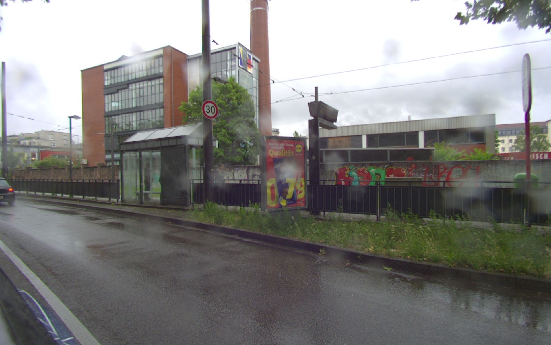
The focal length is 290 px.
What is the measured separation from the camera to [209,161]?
31.6 metres

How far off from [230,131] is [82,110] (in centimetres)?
2745

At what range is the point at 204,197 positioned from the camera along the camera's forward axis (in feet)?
33.1

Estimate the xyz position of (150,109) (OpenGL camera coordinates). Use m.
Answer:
(-16.50, 8.20, -39.22)

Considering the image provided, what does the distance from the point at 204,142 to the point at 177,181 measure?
71.5 inches

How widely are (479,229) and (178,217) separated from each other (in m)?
7.85

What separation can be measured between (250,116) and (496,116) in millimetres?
22765

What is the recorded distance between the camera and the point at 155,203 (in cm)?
1168

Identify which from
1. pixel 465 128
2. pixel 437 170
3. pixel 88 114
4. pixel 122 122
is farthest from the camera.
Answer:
pixel 88 114

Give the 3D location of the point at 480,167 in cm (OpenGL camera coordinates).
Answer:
(1111, 22, -1520)

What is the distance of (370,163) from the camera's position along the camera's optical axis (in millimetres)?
16508

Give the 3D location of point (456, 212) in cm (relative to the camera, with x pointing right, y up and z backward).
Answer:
(412, -87, -636)

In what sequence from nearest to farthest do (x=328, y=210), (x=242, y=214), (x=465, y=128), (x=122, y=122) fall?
(x=328, y=210), (x=242, y=214), (x=465, y=128), (x=122, y=122)

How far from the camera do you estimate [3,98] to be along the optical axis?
73.8 feet

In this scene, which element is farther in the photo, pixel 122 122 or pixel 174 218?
pixel 122 122

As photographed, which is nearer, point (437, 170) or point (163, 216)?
point (163, 216)

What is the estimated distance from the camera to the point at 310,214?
320 inches

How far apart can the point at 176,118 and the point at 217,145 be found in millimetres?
29480

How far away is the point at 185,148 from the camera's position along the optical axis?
1048cm

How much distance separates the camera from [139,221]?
9800 mm

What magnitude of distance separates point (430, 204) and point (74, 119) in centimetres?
1799

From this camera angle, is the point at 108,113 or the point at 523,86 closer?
the point at 523,86

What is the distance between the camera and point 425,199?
6.62 m
